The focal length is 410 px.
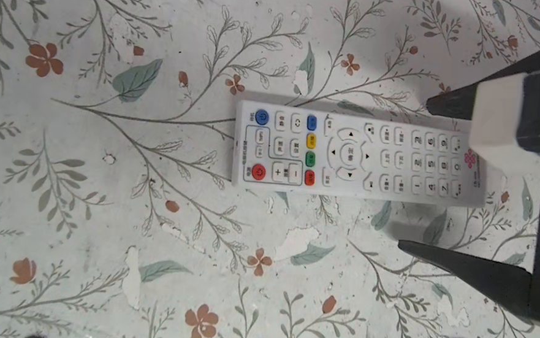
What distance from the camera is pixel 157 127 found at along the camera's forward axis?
238 mm

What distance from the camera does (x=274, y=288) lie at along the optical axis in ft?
0.855

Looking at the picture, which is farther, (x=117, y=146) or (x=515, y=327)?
(x=515, y=327)

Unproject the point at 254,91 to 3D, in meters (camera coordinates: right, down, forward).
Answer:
(-0.012, -0.047, 0.261)

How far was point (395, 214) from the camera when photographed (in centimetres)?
29.6

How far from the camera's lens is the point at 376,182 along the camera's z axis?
0.879 feet

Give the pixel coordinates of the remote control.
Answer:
(353, 159)

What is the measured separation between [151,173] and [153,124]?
2.6 cm

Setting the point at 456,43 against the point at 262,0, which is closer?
the point at 262,0

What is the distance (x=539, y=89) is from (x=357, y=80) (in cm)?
13.9

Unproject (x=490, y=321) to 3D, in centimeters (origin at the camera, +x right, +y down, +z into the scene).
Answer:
(16.1, 10.3, 32.2)

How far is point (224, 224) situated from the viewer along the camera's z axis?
0.251 meters

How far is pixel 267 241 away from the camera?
260mm

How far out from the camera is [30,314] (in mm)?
212

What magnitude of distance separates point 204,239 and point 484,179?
200mm

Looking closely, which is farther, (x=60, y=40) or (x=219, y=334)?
(x=219, y=334)

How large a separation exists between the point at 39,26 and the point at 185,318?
173 mm

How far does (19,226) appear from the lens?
21.1 centimetres
